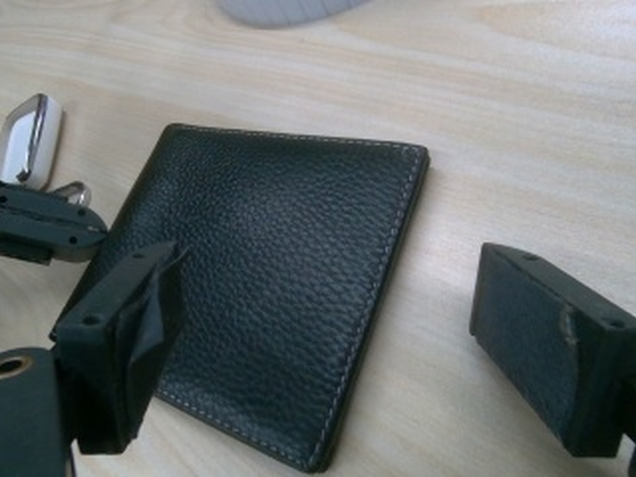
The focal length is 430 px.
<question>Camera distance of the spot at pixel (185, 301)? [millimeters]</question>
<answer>I'd estimate 145mm.</answer>
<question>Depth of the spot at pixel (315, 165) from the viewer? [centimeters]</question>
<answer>Its depth is about 14.8cm.</answer>
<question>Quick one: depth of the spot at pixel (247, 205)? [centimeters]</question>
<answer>15.2cm from the camera.</answer>
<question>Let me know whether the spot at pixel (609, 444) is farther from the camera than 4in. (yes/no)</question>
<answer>no</answer>
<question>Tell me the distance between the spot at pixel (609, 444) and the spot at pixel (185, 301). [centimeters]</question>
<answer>Close to 11.8cm.</answer>
